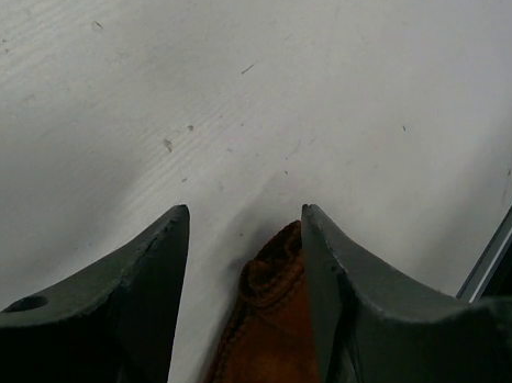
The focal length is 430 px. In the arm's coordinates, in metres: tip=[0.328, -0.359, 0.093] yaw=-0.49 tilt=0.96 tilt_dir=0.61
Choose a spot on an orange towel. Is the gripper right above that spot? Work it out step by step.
Orange towel: pixel (268, 322)
Going straight down, the gripper lands at: (164, 183)
Gap right in the picture ~ 0.053 m
Gap up in the picture ~ -0.078 m
Picture right, in the arm's axes = (cos(yaw), sin(yaw)) = (cos(-0.49), sin(-0.49)) = (0.882, -0.471)
Picture up, in the arm's axes = (-sin(yaw), cos(yaw)) = (0.471, 0.882)
Move = gap right * picture right + gap up * picture up = 0.053 * (0.882, -0.471) + (-0.078) * (0.471, 0.882) = (0.010, -0.094) m
Target = tip + move = (0.328, -0.359) + (0.010, -0.094) = (0.338, -0.453) m
Length of the move = sqrt(0.010**2 + (-0.094)**2) = 0.095 m
Lined up (within 0.02 m)? 0.095 >= 0.02, so no
